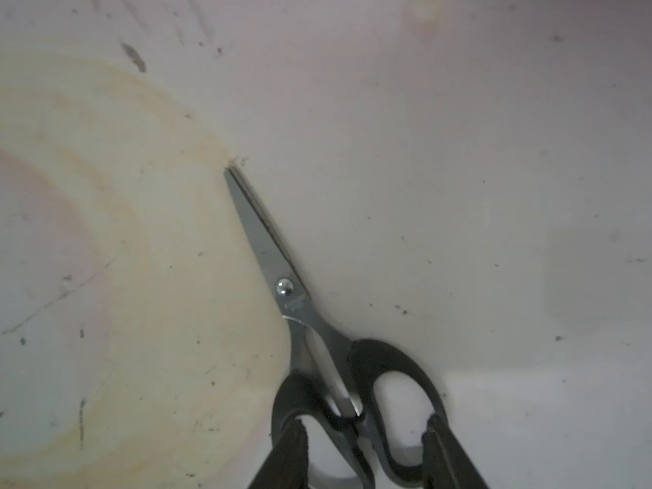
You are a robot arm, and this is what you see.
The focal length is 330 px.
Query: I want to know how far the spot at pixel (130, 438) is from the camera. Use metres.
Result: The camera is 0.122 metres from the spot at pixel (130, 438).
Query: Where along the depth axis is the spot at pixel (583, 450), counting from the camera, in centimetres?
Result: Close to 10.9 centimetres.
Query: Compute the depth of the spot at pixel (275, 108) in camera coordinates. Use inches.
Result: Estimated at 4.2 inches.
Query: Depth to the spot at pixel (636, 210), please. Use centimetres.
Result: Looks like 9.9 centimetres.
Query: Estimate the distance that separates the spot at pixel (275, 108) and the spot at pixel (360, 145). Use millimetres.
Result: ~29 millimetres
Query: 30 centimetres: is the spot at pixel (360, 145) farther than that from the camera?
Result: No.
